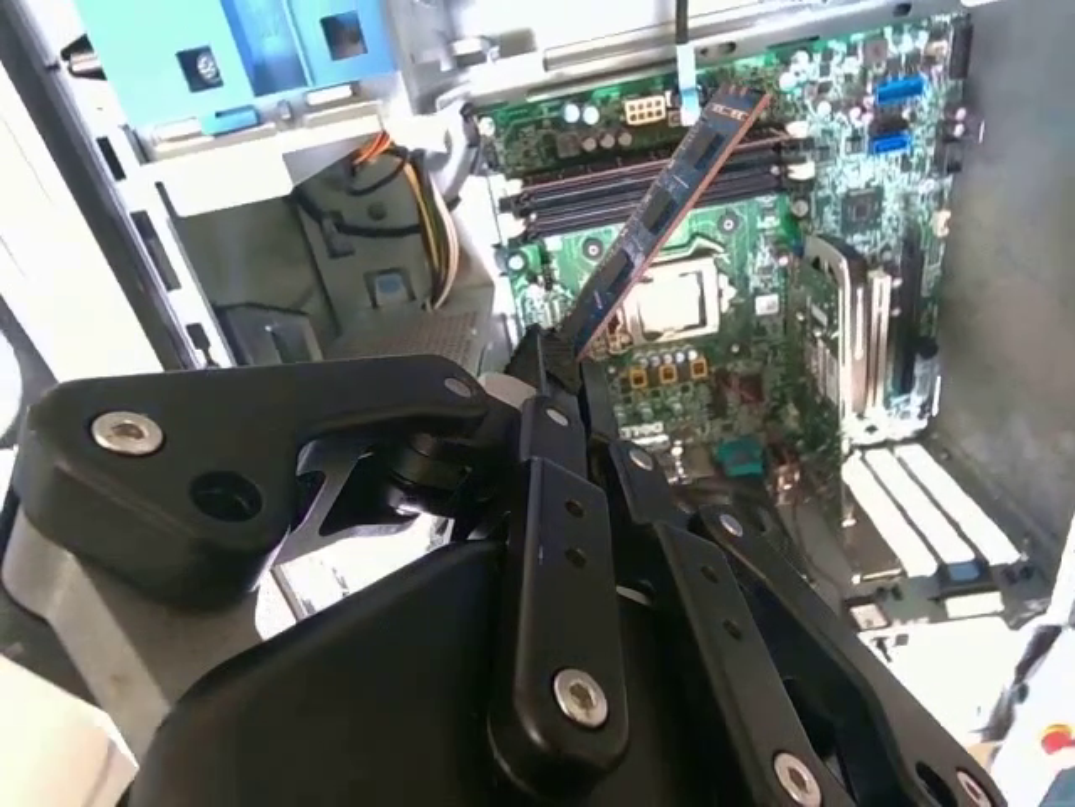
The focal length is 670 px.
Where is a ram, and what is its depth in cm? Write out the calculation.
Location: (665, 221)
Endpoints: (570, 340), (748, 87)
Apparent span = sqrt((748 - 570)**2 + (340 - 87)**2) = 309 px
Real span ~ 6.9 cm
Distance from the camera = focal length * real span / apparent span = 670 * 6.9 / 309 = 15.0 cm
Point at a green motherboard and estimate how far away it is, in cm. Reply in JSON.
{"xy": [807, 237], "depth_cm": 34.5}
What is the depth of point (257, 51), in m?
0.189
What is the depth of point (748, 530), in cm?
11.5
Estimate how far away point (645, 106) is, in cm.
32.4
